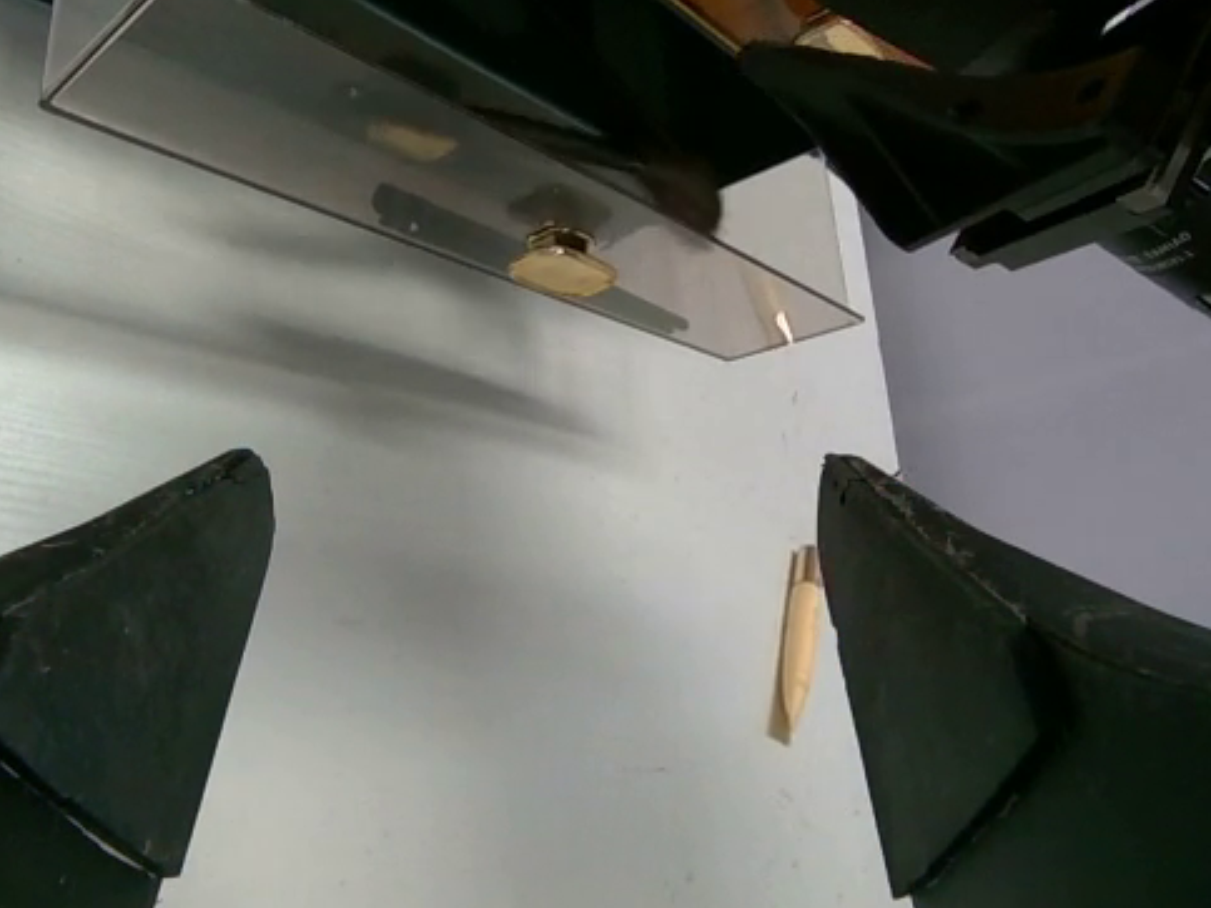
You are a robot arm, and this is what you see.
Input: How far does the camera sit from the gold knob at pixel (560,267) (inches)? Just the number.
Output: 13.1
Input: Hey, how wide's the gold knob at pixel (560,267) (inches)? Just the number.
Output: 1.3
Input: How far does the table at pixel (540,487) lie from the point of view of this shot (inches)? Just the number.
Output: 18.9
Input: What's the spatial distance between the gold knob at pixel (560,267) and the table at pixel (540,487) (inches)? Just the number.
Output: 6.9
